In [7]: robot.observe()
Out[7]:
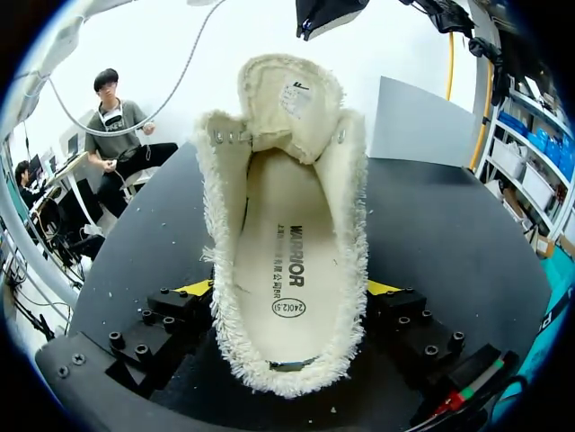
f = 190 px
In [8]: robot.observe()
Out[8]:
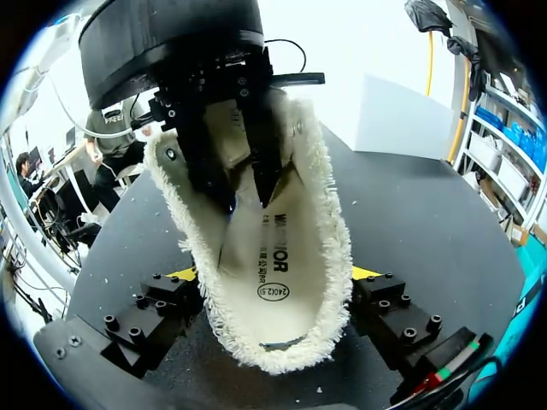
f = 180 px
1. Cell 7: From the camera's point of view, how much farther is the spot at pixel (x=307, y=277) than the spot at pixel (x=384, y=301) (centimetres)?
3.8 cm.
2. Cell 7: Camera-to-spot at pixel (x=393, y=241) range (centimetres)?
15.3 cm.
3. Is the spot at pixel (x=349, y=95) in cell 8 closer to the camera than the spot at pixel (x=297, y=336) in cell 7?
No.
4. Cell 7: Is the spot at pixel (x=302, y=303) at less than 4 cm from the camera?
No.
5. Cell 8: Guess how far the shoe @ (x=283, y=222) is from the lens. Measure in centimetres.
13.3 cm.
